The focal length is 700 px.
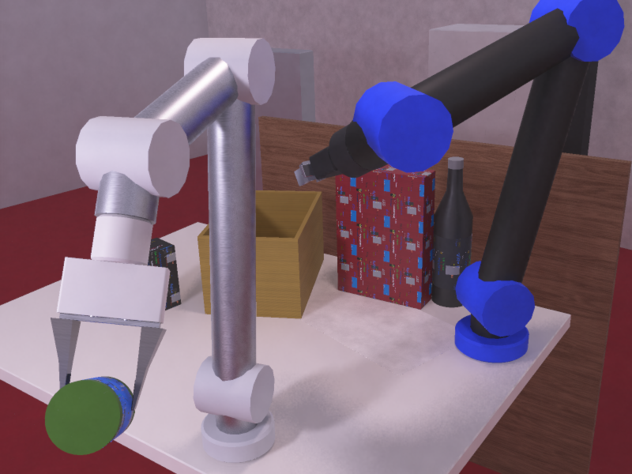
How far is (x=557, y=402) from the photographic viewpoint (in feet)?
5.906

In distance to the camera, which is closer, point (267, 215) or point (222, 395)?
point (222, 395)

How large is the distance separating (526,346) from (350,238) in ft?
1.358

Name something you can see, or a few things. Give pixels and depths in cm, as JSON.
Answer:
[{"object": "bottle", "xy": [451, 238], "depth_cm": 136.8}, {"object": "box", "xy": [386, 235], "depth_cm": 140.1}]

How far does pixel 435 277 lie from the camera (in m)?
1.421

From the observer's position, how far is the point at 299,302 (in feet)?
4.545

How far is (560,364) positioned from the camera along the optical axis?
5.776ft

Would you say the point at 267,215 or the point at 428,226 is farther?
the point at 267,215

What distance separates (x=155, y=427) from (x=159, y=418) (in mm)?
24

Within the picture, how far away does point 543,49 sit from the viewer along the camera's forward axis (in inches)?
39.64

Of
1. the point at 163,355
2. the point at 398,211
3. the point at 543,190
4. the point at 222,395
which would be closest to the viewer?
the point at 222,395

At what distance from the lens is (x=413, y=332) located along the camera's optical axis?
1.334 m

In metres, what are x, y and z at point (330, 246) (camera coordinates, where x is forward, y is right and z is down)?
(2.082, 0.043, 0.029)

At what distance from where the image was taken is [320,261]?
1619mm

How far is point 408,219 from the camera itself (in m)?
1.362

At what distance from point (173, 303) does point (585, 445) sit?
111.4cm

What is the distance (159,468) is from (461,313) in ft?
3.661

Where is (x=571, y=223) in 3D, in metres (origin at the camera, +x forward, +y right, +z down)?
(1.628, 0.594, -0.032)
